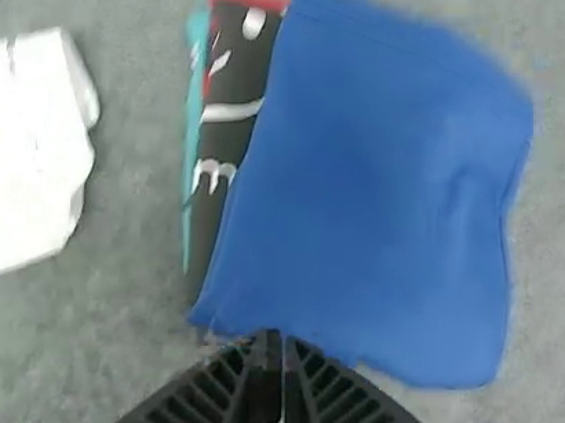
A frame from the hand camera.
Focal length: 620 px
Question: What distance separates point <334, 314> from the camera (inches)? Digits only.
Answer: 10.6

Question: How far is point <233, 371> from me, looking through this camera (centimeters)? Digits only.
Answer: 11.9

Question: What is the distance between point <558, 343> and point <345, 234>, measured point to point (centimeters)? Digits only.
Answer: 18.8

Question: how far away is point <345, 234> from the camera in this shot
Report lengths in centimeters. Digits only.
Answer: 27.6

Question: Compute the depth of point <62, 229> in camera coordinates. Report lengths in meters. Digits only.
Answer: 0.320

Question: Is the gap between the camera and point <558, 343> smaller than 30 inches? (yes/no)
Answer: yes

